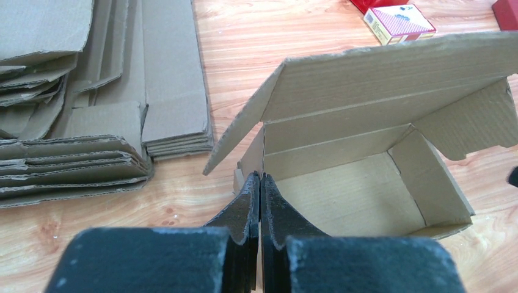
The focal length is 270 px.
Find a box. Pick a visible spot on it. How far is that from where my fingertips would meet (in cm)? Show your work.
Where the fingertips would meet: at (261, 179), depth: about 14.9 cm
Box: at (398, 24), depth: about 39.2 cm
Forward = object depth - fingertip depth = 39.2 - 14.9 = 24.3 cm
Right of the fingertips: about 20.3 cm
Down from the fingertips: about -20.4 cm
Straight-line distance = sqrt(forward^2 + right^2 + down^2) = sqrt(24.3^2 + 20.3^2 + (-20.4)^2) = 37.7 cm
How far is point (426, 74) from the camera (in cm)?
14.0
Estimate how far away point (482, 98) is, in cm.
18.8
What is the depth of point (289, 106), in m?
0.130
